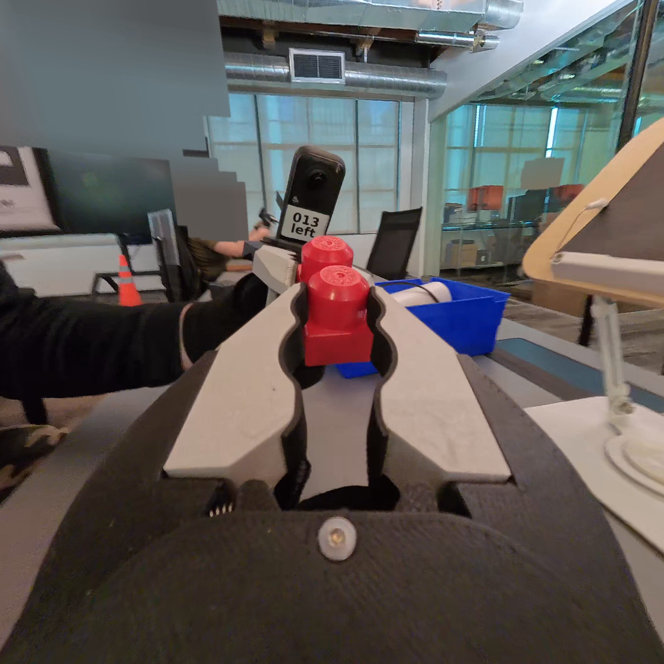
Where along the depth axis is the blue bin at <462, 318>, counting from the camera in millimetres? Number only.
482
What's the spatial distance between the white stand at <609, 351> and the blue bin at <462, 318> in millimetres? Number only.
192
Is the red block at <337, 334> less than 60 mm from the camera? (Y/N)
N.
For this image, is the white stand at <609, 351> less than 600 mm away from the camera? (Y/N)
Y.
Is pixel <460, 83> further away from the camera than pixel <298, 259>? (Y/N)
Y.
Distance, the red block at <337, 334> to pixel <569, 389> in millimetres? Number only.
422
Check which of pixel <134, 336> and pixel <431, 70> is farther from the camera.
pixel <431, 70>
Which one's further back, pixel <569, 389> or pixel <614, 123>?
pixel <614, 123>
